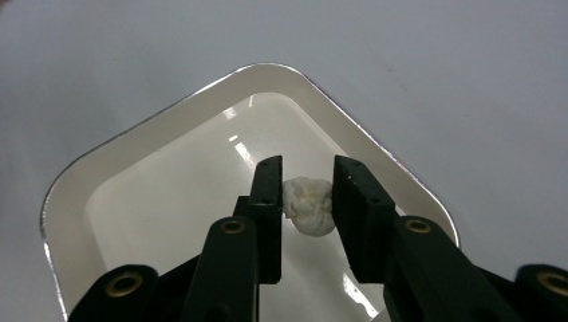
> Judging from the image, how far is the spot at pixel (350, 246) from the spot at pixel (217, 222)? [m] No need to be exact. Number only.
0.04
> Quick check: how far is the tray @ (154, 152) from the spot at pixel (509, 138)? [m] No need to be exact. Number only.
0.20
